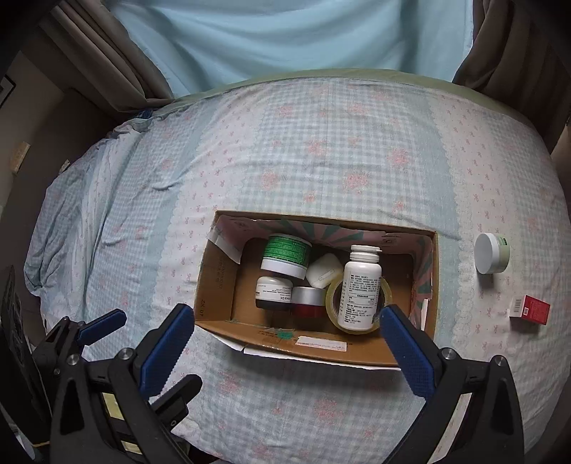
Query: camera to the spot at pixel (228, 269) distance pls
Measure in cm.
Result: around 35.2cm
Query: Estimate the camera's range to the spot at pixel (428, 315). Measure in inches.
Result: around 8.3in
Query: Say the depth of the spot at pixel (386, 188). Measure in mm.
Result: around 355mm
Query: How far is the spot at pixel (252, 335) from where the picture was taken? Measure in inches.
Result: around 10.7in
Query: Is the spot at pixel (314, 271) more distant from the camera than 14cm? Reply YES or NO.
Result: YES
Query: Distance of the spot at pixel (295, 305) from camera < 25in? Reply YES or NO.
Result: YES
